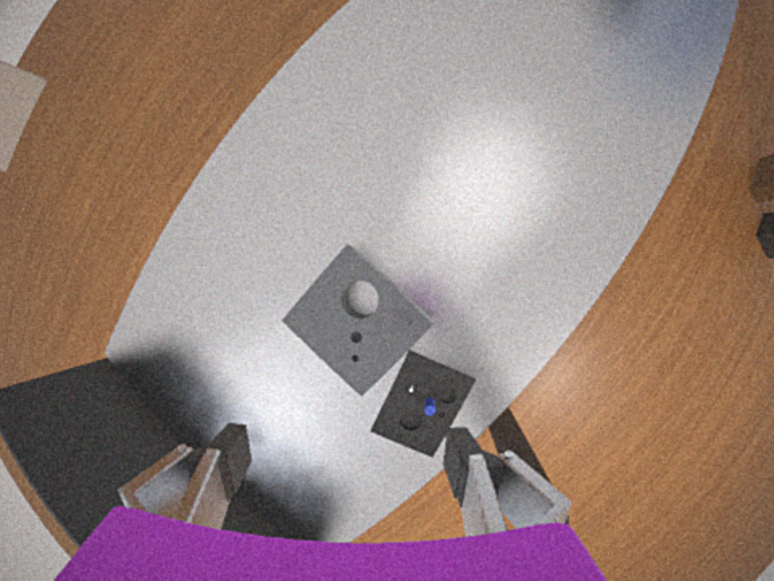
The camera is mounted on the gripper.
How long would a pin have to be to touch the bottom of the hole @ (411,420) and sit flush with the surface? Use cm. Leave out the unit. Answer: 1.0
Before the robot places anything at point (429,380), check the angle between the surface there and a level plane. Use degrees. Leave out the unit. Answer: 0
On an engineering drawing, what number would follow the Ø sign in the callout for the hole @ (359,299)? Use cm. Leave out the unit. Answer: 5.4
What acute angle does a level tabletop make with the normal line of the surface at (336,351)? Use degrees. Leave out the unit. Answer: 90
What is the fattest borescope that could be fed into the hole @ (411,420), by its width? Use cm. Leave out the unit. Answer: 3.6
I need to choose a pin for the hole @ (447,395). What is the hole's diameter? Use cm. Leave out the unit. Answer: 2.8
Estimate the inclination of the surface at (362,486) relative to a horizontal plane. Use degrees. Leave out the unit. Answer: 0
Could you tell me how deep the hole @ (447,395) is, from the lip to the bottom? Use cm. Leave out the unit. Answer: 0.8
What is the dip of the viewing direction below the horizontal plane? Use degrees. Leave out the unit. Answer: 83
